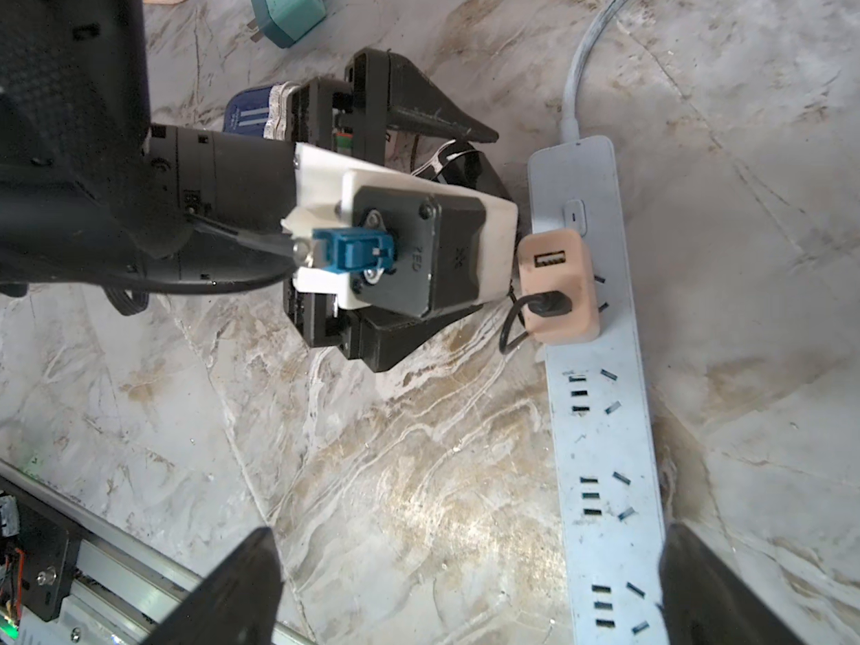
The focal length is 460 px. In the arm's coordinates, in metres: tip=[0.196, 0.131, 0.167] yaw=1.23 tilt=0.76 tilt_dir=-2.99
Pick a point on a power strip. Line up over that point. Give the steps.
Power strip: at (597, 377)
Spot straight below the gripper: (586, 460)
Error right in the picture ≈ 0.006 m
Error up in the picture ≈ 0.034 m
Picture right, in the arm's axes = (cos(yaw), sin(yaw)) = (cos(1.23), sin(1.23)) = (0.334, 0.942)
Picture up, in the arm's axes = (-sin(yaw), cos(yaw)) = (-0.942, 0.334)
Move = error right * picture right + error up * picture up = 0.006 * (0.334, 0.942) + 0.034 * (-0.942, 0.334) = (-0.030, 0.017) m
Target = tip + move = (0.196, 0.131) + (-0.030, 0.017) = (0.166, 0.148) m
Distance to move = sqrt((-0.030)^2 + 0.017^2) = 0.034 m
Lined up before moving (within 0.02 m)? 0.034 >= 0.02, so no
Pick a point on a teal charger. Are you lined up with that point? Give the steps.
Teal charger: at (290, 10)
Spot straight below the gripper: (586, 460)
Error right in the picture ≈ -0.200 m
Error up in the picture ≈ 0.276 m
Picture right, in the arm's axes = (cos(yaw), sin(yaw)) = (cos(1.23), sin(1.23)) = (0.334, 0.942)
Picture up, in the arm's axes = (-sin(yaw), cos(yaw)) = (-0.942, 0.334)
Move = error right * picture right + error up * picture up = -0.200 * (0.334, 0.942) + 0.276 * (-0.942, 0.334) = (-0.327, -0.096) m
Target = tip + move = (0.196, 0.131) + (-0.327, -0.096) = (-0.131, 0.035) m
Distance to move = sqrt((-0.327)^2 + (-0.096)^2) = 0.341 m
Lined up (within 0.02 m)? 0.341 >= 0.02, so no
